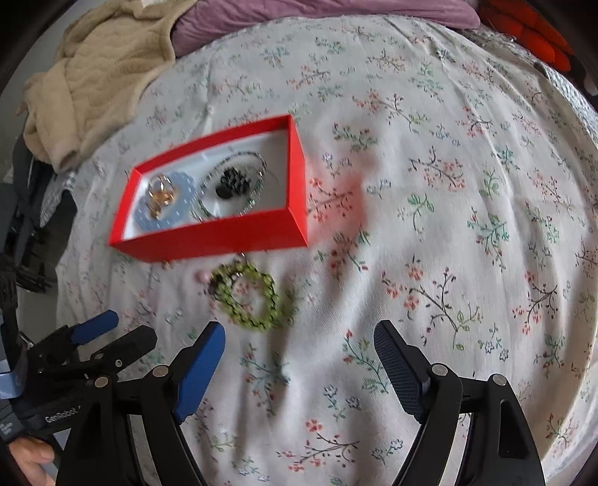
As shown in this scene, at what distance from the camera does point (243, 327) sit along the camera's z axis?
171mm

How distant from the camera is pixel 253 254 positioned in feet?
0.612

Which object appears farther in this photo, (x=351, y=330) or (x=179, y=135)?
(x=179, y=135)

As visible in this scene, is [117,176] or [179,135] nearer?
[179,135]

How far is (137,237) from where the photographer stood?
0.494 ft

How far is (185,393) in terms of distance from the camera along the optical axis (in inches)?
2.50

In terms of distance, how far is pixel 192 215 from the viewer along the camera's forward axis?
167 mm

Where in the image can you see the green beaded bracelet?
[249,297]

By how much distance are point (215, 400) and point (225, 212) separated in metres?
0.150

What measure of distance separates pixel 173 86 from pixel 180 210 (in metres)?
0.319

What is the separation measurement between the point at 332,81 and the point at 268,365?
31.7 centimetres

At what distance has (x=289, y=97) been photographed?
228 mm

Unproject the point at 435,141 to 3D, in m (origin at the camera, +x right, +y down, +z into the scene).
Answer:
(0.133, -0.119, 0.174)

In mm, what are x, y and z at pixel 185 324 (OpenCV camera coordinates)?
(-102, 55, 183)

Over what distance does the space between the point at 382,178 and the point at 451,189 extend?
63mm

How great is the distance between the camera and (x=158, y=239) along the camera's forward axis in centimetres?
15.5

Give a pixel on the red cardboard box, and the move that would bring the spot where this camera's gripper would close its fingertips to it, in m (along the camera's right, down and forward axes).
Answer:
(209, 239), offset (-0.068, -0.054, 0.032)

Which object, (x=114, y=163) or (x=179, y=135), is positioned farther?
(x=114, y=163)

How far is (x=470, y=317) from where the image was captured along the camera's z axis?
0.429ft
